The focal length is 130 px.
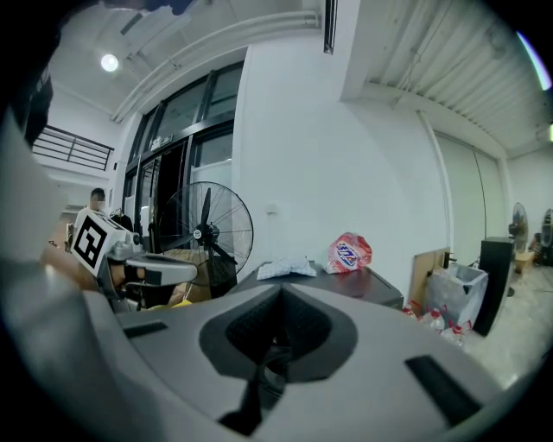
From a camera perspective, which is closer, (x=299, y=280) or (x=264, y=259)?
(x=299, y=280)

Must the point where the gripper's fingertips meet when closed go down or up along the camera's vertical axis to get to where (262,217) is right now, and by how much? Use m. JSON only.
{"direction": "up", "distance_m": 0.070}

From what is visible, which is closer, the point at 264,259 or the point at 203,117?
the point at 264,259

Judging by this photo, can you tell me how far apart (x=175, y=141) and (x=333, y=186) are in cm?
255.4

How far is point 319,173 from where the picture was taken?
3.511ft

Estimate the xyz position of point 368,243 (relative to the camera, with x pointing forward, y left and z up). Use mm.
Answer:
(986, -753, -198)

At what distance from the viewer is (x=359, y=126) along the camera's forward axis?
1.02 meters

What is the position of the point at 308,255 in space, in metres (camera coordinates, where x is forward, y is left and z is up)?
(1.062, -0.238, -0.296)

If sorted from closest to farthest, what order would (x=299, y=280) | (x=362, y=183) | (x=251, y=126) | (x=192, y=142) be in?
(x=299, y=280)
(x=362, y=183)
(x=251, y=126)
(x=192, y=142)

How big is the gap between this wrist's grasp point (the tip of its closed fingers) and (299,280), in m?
0.46

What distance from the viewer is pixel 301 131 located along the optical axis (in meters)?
1.11

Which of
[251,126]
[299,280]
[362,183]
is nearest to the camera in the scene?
[299,280]

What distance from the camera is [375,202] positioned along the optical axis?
988mm

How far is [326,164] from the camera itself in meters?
1.06

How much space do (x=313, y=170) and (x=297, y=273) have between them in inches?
33.98

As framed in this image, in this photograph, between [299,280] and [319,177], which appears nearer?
[299,280]

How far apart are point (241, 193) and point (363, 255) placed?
106.4 cm

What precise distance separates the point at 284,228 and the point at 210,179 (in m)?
1.29

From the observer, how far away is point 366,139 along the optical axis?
3.304 feet

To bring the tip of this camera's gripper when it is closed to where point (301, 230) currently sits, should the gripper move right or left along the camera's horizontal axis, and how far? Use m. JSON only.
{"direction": "right", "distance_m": 0.179}

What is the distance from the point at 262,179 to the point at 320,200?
55.1 centimetres

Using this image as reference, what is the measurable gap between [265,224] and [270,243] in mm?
170

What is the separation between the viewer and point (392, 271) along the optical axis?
0.94 meters

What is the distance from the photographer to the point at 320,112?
1.08m

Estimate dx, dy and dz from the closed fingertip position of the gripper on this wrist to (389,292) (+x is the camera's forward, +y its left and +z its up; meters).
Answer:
(0.208, -0.357, -0.180)

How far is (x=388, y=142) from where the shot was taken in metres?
0.97

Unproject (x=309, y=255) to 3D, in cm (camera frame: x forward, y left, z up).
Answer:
(106.1, -24.5, -29.6)
